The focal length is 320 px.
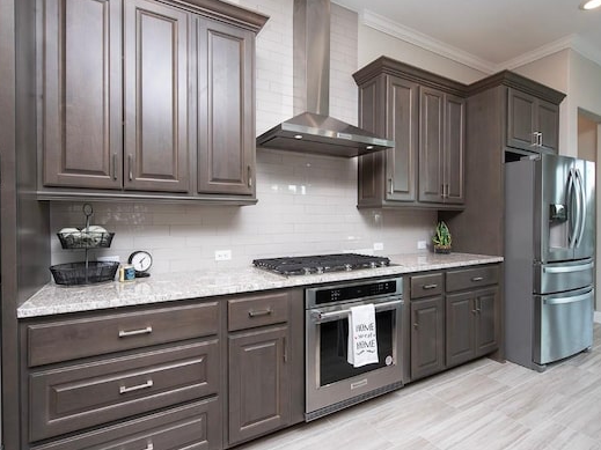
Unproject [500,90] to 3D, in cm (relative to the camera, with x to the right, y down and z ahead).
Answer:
(184, -124, 296)

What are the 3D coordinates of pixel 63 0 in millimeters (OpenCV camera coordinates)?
(-1183, -1122, 1609)

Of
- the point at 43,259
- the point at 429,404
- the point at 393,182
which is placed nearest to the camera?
the point at 43,259

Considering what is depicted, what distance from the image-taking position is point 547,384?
261 centimetres

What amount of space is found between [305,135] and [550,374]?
2.88 m

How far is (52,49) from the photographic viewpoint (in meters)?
1.59

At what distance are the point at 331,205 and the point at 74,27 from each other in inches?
82.1

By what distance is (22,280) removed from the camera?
4.53 ft

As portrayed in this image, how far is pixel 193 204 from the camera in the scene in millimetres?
2070

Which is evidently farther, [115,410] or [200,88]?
[200,88]

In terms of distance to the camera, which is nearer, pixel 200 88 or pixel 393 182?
pixel 200 88

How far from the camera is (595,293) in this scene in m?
4.21

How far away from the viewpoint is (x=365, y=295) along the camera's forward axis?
7.10ft

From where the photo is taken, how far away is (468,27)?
10.7 feet

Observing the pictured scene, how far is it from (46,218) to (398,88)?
2750 millimetres

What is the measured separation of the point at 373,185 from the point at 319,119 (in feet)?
2.85

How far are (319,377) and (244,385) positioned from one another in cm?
48

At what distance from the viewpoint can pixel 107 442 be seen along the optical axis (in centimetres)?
148

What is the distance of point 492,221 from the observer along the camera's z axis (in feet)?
10.1

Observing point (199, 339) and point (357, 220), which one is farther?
point (357, 220)

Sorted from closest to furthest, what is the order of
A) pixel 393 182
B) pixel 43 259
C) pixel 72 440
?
pixel 72 440
pixel 43 259
pixel 393 182

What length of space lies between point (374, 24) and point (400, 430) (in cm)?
339

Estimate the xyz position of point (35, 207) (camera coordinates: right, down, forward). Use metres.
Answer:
(-1.30, -0.09, 1.60)
